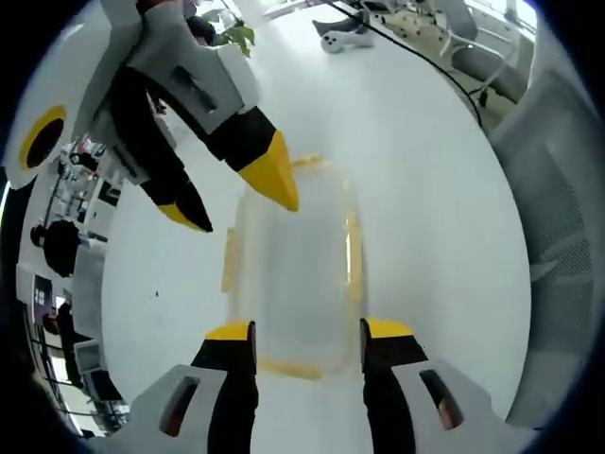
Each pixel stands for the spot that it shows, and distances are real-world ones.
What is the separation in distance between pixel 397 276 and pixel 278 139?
0.167 m

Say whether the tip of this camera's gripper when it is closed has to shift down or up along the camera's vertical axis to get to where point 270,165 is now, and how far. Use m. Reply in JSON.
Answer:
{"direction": "up", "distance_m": 0.079}

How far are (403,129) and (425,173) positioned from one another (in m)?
0.077

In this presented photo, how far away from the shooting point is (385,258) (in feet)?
0.632

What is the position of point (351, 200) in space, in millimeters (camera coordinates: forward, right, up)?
(224, 50, 31)

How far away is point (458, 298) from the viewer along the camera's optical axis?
0.151 meters

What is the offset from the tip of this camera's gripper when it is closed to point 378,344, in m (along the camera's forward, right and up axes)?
(-0.050, 0.034, -0.001)

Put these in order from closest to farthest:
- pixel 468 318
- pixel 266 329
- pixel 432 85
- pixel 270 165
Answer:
pixel 270 165, pixel 468 318, pixel 266 329, pixel 432 85

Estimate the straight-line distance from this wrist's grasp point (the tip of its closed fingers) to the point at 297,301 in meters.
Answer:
0.091

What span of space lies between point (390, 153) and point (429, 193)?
2.78 inches

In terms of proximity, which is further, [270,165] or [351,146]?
[351,146]

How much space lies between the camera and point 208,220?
140 mm

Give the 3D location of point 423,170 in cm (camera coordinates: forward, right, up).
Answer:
(20.4, 13.9, 6.9)

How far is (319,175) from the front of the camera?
25.0 cm

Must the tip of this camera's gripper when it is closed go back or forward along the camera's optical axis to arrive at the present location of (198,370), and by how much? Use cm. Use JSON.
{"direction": "back", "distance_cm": 7.3}

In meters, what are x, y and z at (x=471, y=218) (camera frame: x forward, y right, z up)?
(0.168, 0.181, 0.010)

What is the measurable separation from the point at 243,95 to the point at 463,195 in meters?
0.235

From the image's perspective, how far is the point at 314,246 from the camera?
8.79 inches

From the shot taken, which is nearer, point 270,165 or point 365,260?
point 270,165

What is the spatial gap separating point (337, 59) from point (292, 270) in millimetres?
463

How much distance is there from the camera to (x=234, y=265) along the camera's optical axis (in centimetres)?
25.2

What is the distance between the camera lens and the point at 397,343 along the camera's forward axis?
0.239 feet

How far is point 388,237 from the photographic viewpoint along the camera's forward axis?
19.8 cm

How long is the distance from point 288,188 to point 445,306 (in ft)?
0.607

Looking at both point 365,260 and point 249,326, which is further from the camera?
point 365,260

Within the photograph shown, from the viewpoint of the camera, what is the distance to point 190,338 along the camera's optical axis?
243 millimetres

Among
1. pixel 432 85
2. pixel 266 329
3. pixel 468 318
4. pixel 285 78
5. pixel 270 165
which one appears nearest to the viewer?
pixel 270 165
